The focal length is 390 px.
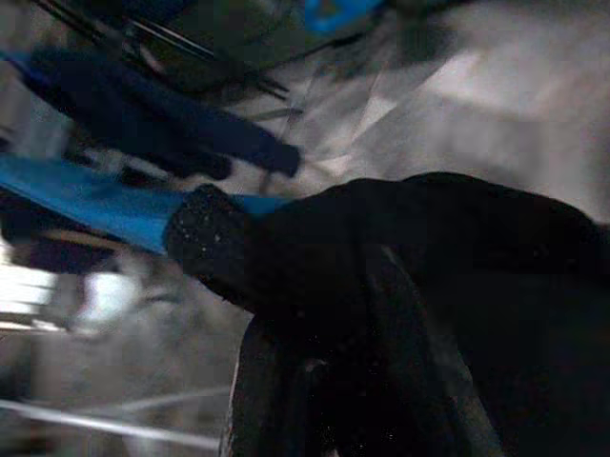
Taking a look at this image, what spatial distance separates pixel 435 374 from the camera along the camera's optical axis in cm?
6.1

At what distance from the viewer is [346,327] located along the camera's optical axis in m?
0.069

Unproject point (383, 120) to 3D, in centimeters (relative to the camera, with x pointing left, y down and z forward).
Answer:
(-20.2, -29.4, 104.6)

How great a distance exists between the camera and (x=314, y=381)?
6.4cm

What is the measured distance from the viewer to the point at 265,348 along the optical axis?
0.064 m

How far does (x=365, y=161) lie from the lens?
105.1 cm

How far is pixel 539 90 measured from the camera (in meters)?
0.816

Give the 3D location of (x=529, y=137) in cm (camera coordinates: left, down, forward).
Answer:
(-46.2, -19.2, 80.6)

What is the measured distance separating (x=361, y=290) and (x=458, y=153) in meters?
0.884

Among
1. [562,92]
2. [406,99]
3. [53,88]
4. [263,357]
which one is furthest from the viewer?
[406,99]

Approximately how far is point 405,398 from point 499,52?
1.011m

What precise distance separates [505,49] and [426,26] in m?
0.246

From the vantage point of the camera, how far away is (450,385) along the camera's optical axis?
0.196 feet

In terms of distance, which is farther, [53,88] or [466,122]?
[466,122]

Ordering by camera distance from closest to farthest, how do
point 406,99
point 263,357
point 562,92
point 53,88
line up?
point 263,357
point 53,88
point 562,92
point 406,99

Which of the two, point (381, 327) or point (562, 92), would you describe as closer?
point (381, 327)

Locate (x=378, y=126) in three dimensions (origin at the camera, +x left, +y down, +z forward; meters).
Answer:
(-0.190, -0.280, 1.052)

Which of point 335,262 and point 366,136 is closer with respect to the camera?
point 335,262

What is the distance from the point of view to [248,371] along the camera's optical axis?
0.207 feet

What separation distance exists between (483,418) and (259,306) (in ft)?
0.127

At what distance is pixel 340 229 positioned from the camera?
88mm

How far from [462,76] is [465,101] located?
0.224 feet
